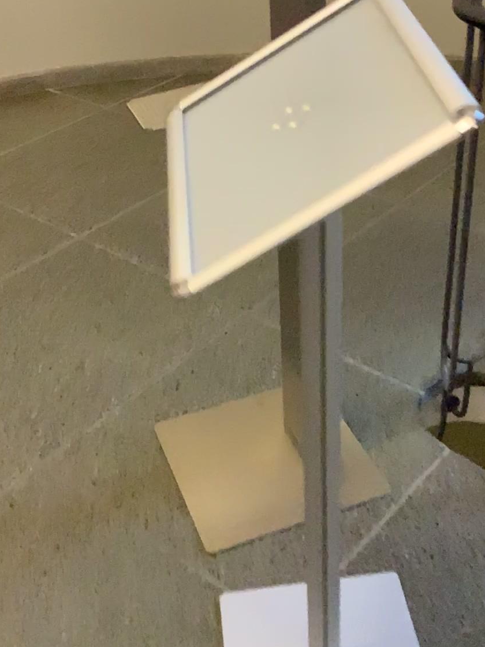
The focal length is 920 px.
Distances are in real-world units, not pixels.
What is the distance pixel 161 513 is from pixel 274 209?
112 cm

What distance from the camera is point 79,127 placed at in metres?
3.44

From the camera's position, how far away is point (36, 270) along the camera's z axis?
2.63m

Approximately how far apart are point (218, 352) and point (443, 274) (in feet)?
2.28

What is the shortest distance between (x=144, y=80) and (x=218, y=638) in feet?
8.77

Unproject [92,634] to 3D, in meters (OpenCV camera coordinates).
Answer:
(-0.26, 0.55, 1.64)

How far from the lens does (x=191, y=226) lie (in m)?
0.94

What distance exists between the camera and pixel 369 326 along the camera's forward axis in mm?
2313

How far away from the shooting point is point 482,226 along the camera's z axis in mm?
2225

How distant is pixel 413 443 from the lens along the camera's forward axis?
1968 mm

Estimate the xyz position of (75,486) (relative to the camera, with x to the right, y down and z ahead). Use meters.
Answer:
(-0.35, 0.34, 1.94)

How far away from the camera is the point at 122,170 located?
3.12 metres

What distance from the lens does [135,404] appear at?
84.3 inches

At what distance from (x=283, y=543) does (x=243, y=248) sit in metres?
1.04

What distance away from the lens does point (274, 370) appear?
2214mm

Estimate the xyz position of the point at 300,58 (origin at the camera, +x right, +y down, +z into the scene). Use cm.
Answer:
(7, -32, 110)
